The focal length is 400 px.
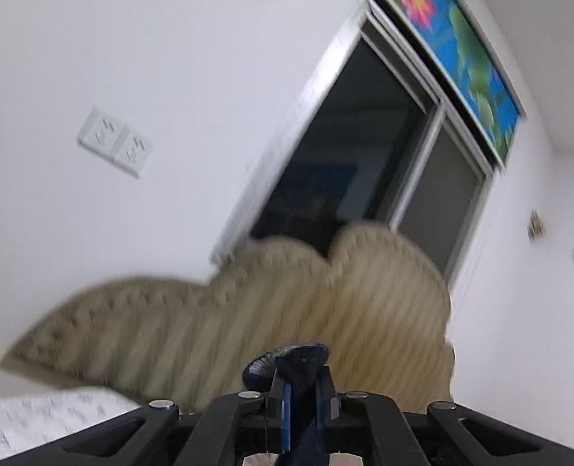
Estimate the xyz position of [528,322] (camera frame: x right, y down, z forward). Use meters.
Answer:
(1.370, 0.472, 1.945)

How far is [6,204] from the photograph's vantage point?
669mm

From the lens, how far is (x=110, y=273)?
2.711ft

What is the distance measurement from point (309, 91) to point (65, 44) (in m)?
0.663

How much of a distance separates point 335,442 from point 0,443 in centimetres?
49.1

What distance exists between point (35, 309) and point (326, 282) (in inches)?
30.58

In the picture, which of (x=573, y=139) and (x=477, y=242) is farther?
(x=573, y=139)

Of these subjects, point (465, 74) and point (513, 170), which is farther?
point (513, 170)

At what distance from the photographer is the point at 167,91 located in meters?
0.865

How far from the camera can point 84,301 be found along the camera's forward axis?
0.771 metres

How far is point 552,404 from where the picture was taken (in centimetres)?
161.4

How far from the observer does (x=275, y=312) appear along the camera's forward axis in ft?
3.459

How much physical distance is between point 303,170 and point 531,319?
1.663 meters

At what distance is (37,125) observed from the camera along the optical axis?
2.280 ft

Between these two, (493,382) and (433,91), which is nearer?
(433,91)

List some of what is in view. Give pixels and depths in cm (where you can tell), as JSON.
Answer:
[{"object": "flowered blind", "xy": [446, 40], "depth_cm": 144.2}, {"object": "dark window", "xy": [360, 147]}]

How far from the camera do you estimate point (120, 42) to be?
0.776 metres

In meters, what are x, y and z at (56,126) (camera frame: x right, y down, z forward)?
(-0.479, -0.235, 0.723)
